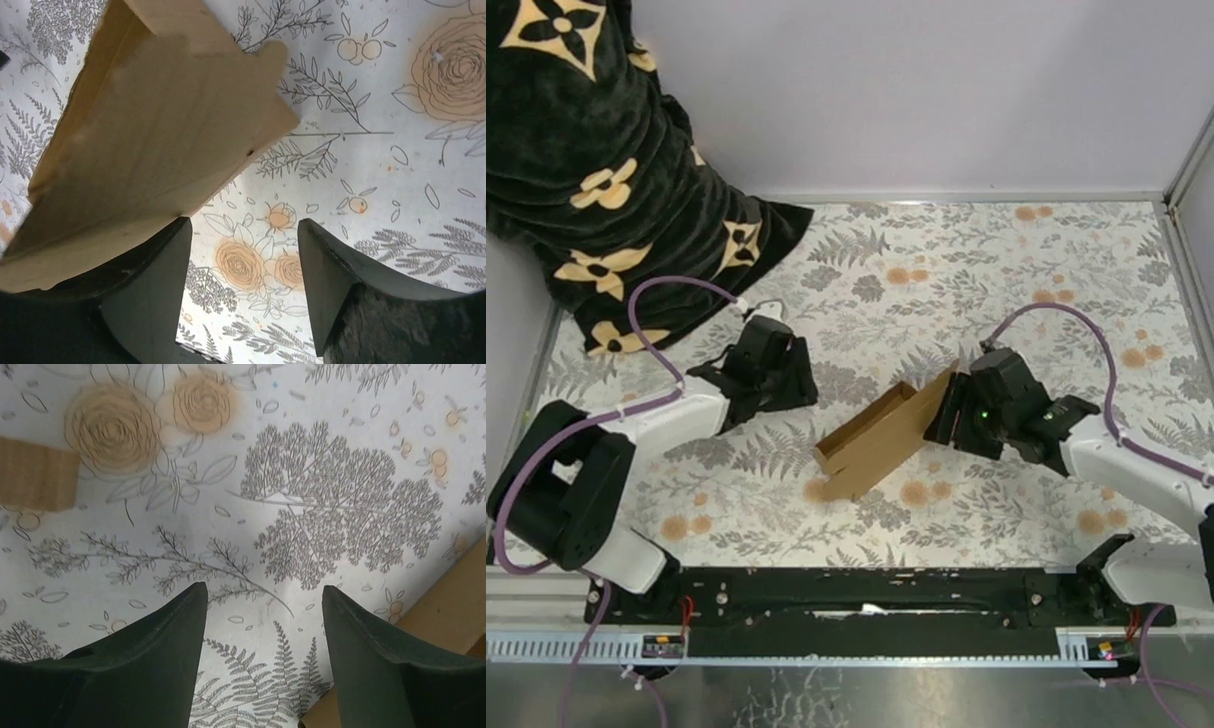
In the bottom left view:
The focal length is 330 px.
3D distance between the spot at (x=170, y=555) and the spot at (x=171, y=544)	0.6 centimetres
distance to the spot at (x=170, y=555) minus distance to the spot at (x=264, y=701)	-2.8 centimetres
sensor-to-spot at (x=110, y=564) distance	16.0 centimetres
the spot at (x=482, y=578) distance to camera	18.3 centimetres
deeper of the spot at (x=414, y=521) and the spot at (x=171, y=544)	The spot at (x=414, y=521)
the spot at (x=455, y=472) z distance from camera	19.2 centimetres
